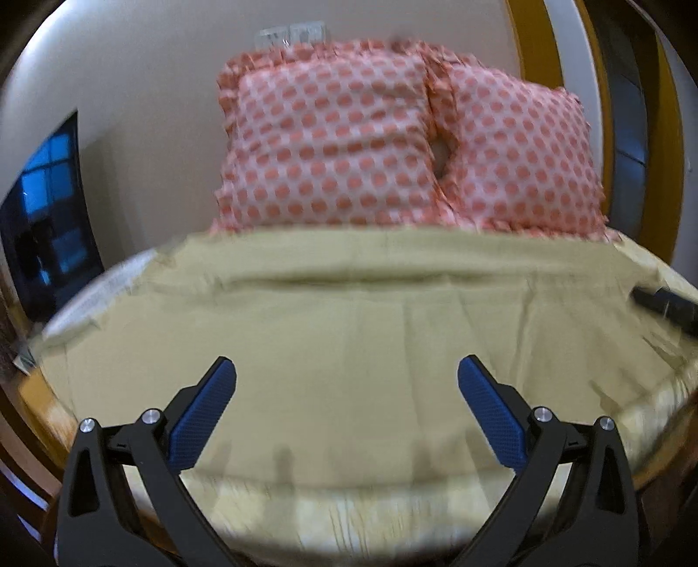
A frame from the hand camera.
Distance of the pale yellow sheet located at (349, 506) from the lens? Round it. Say it as you would aloud.
ten centimetres
Which lies at the greater depth: the point at (406, 62) or the point at (537, 397)?
the point at (406, 62)
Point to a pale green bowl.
not in the image
